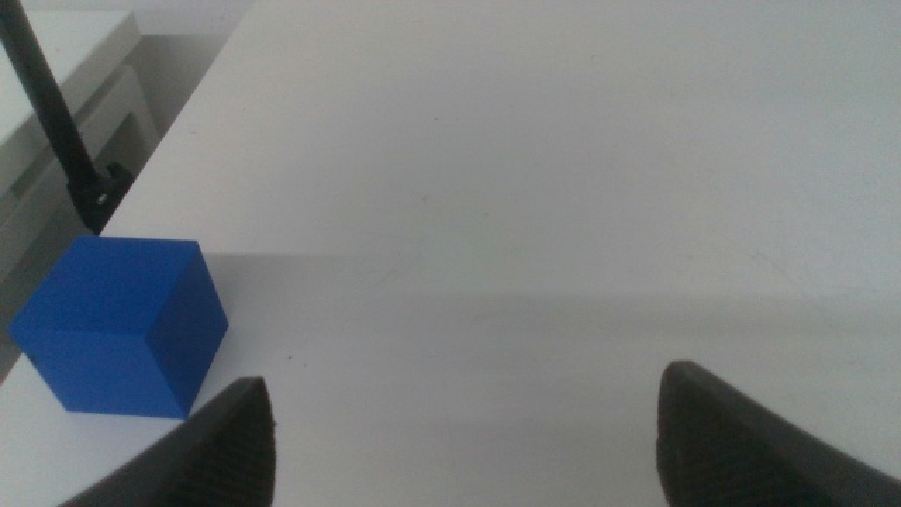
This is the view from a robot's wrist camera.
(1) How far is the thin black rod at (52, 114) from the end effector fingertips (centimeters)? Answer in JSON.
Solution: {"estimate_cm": 39.0}
